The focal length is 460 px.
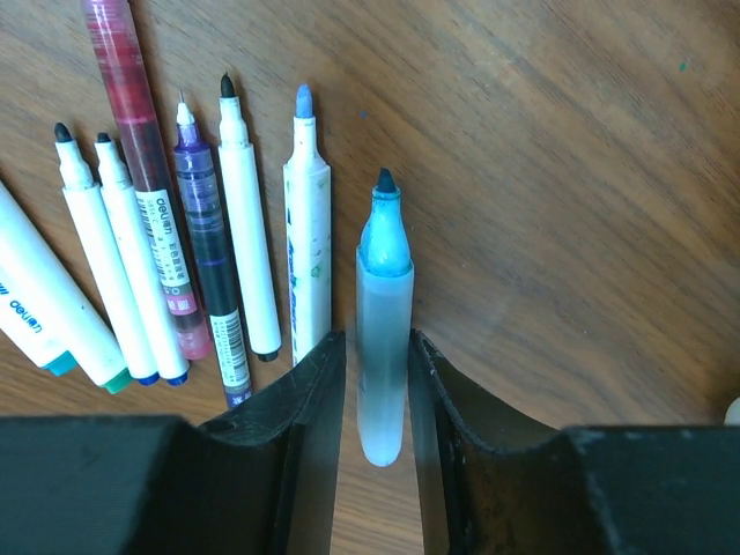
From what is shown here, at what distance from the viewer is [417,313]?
0.15 m

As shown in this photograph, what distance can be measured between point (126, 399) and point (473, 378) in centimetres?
13.2

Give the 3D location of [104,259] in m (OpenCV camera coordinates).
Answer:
(-0.081, -0.007, 0.133)

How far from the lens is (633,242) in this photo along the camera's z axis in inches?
5.50

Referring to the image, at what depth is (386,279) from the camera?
12.2 cm

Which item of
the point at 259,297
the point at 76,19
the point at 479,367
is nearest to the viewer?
the point at 76,19

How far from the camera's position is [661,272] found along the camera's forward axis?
145mm

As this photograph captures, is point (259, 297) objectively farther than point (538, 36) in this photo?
Yes

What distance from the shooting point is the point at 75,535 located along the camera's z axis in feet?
0.10

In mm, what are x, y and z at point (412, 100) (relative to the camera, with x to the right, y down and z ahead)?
(9, -48, 118)

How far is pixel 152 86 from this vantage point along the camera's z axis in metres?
0.12

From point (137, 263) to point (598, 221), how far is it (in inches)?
5.44

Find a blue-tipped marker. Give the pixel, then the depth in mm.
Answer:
(383, 289), 124 mm

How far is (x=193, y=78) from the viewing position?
4.51 inches

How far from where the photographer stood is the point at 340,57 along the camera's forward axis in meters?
0.11

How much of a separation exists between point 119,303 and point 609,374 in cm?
17.1

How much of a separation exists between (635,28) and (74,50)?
0.14 metres

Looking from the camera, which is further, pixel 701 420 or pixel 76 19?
pixel 701 420
